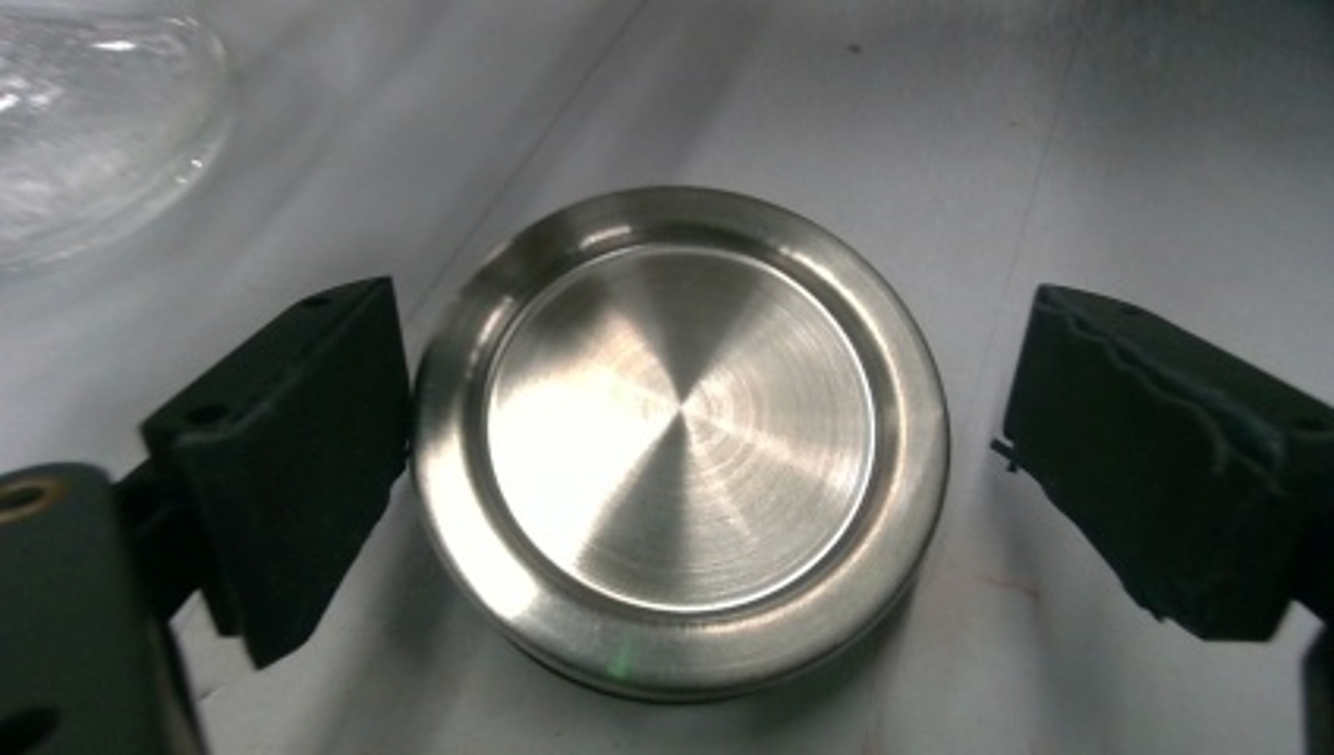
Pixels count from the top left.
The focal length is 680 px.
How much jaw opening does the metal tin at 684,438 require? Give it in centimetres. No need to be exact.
Something like 7 cm.
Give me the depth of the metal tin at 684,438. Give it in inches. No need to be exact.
Depth: 4 in.
